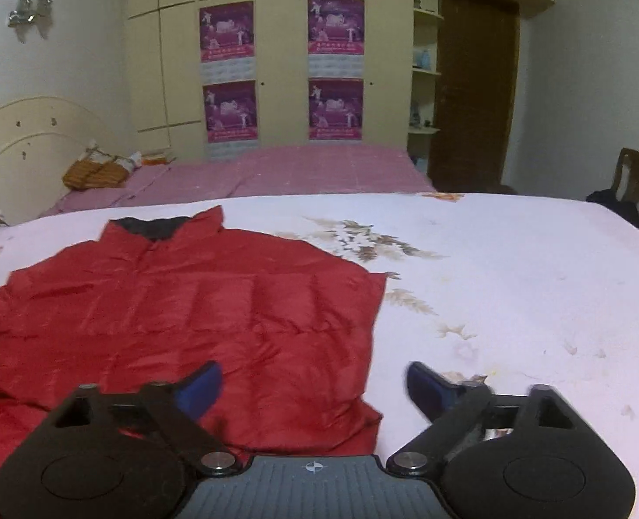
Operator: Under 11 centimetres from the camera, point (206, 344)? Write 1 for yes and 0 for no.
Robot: 0
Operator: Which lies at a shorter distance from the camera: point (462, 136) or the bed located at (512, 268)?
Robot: The bed located at (512, 268).
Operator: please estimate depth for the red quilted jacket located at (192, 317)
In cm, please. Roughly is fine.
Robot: 28 centimetres.
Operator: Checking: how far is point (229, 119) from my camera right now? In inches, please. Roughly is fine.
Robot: 86 inches.
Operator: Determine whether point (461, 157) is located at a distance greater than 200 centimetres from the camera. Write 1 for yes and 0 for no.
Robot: 1
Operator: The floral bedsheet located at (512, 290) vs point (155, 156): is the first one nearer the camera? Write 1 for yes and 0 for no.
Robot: 1
